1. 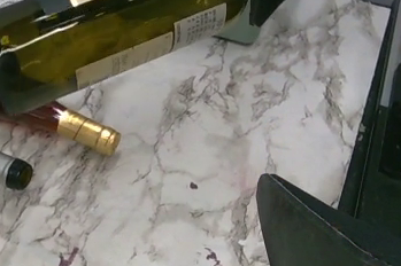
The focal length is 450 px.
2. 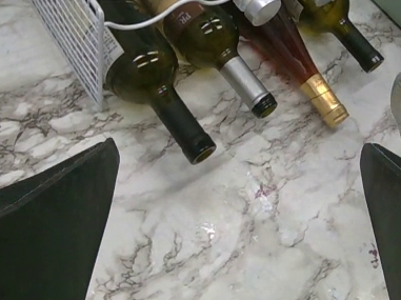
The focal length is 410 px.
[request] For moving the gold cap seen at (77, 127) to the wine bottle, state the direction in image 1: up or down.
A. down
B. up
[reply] B. up
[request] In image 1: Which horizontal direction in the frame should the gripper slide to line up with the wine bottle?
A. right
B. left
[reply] B. left
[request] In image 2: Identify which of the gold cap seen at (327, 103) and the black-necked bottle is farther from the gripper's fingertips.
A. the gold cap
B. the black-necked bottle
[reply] A. the gold cap
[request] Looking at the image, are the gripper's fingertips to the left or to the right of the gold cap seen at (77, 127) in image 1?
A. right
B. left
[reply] A. right
